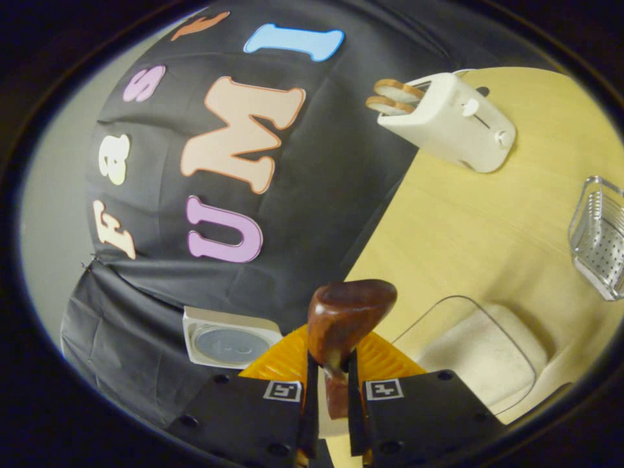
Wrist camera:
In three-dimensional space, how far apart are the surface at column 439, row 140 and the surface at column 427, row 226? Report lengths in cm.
21.3
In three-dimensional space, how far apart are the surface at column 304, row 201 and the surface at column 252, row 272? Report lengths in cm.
37.6
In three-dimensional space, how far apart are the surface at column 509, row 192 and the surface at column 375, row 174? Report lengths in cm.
44.9
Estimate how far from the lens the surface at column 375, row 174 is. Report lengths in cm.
62.4
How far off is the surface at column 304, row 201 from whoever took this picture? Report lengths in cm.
65.4
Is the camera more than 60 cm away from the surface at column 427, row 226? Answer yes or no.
No.
